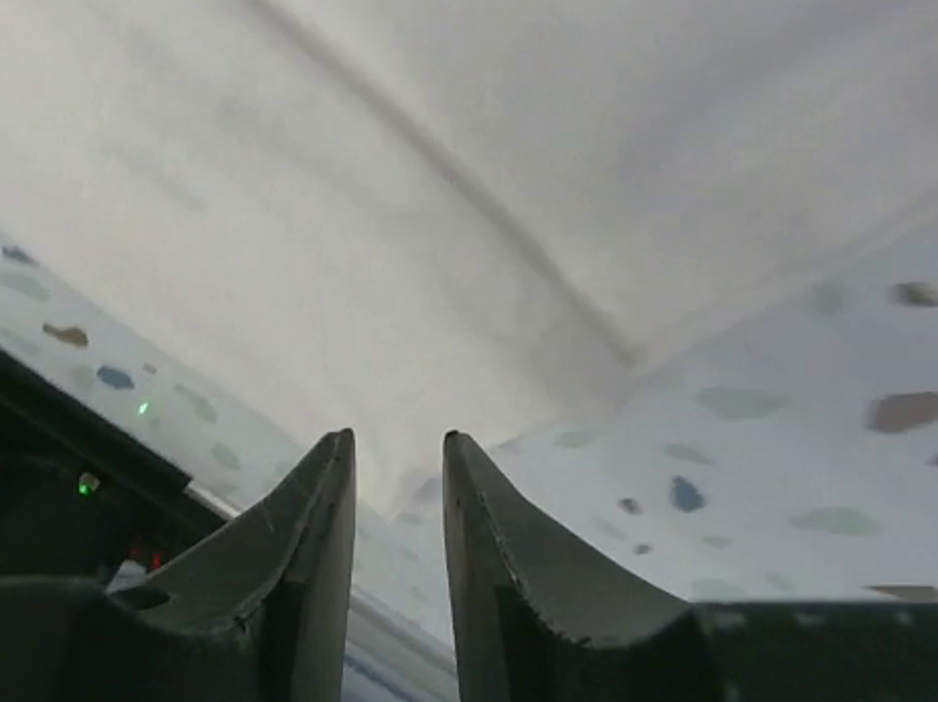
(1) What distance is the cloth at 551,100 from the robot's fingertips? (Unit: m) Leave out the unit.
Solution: 0.074
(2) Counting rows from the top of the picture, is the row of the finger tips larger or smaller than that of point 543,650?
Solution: smaller
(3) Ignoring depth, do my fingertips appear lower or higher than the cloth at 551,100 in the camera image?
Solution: lower
